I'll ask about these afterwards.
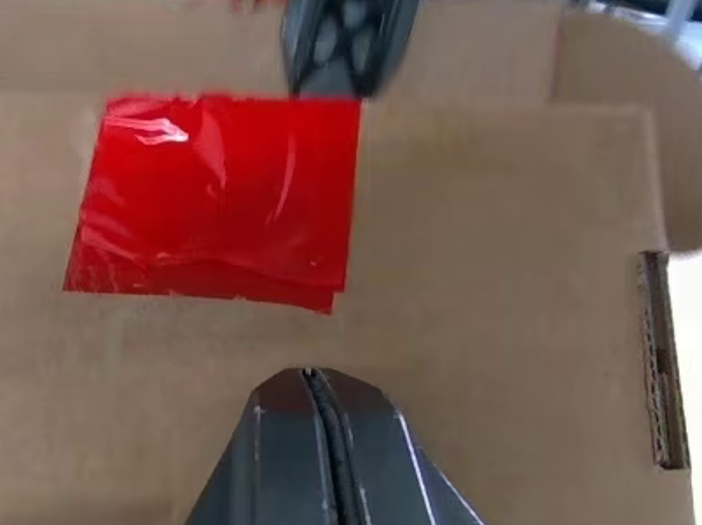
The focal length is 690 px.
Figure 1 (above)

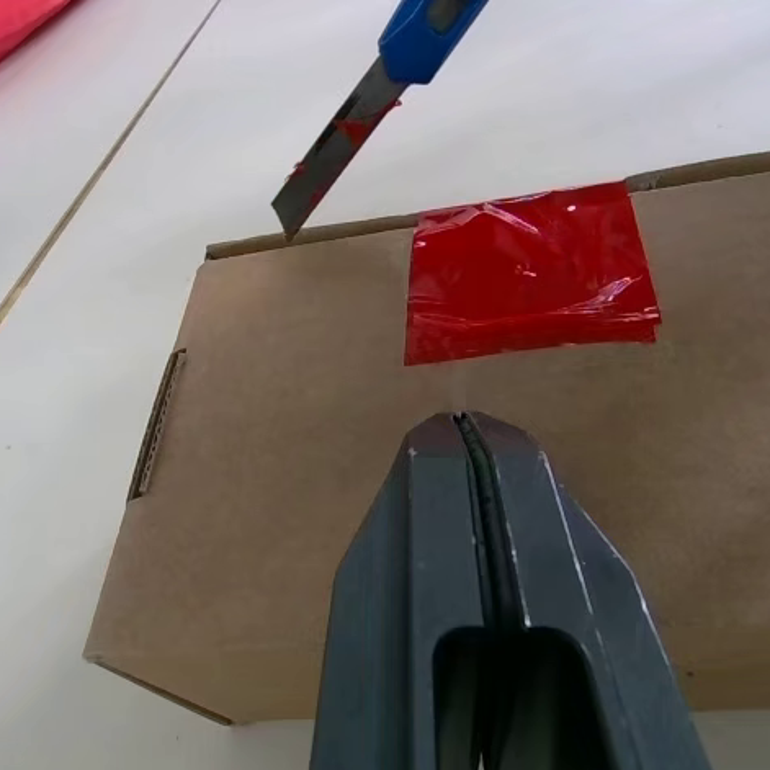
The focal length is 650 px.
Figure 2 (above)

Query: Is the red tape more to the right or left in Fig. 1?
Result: Left
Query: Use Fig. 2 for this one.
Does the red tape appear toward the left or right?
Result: Right
